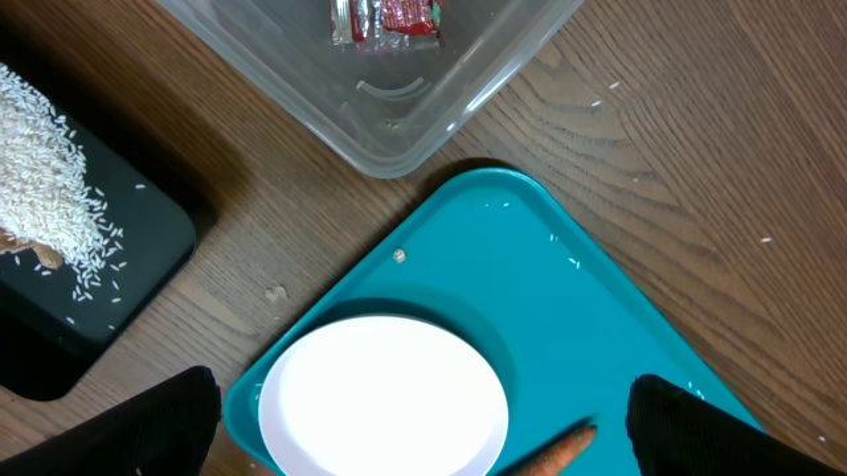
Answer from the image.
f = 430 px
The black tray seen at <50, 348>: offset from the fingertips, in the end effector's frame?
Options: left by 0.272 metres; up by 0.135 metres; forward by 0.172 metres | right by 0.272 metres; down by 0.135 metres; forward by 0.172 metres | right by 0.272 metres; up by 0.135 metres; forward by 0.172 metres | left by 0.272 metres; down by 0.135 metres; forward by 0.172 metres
left by 0.272 metres; down by 0.135 metres; forward by 0.172 metres
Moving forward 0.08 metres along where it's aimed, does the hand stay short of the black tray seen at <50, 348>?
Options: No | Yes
Yes
